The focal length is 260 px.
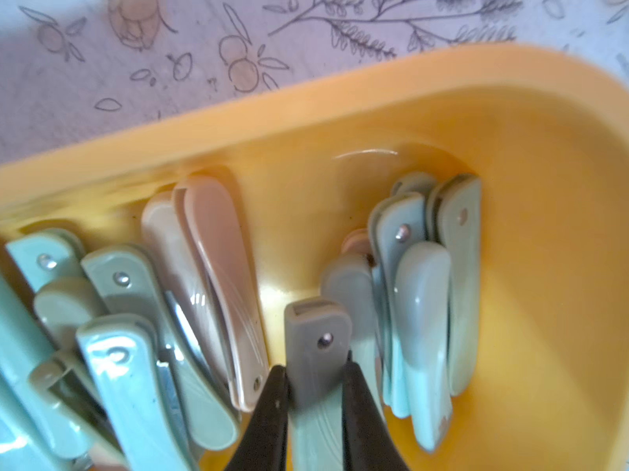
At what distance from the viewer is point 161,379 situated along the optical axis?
4.00 inches

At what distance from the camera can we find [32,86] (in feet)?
0.301

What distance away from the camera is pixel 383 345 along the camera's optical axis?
0.361ft

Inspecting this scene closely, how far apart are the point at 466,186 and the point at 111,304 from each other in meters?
0.136

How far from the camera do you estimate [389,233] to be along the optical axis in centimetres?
9.7

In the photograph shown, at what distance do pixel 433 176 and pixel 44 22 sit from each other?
14.6cm

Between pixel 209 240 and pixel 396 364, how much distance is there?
8.8 centimetres

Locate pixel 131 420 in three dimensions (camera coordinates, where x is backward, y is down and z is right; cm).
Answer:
(-9.9, 6.5, -6.8)

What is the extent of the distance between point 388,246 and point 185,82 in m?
0.092

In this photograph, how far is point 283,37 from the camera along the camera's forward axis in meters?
0.093

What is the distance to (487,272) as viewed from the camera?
11.7cm

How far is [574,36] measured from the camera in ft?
0.327

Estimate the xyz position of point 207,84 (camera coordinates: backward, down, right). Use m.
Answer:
(-0.096, -0.051, -0.039)

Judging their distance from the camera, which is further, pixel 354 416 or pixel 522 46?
pixel 522 46

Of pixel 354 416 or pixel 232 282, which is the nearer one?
pixel 354 416

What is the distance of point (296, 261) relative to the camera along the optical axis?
0.401 feet

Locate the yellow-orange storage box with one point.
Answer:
(308,106)
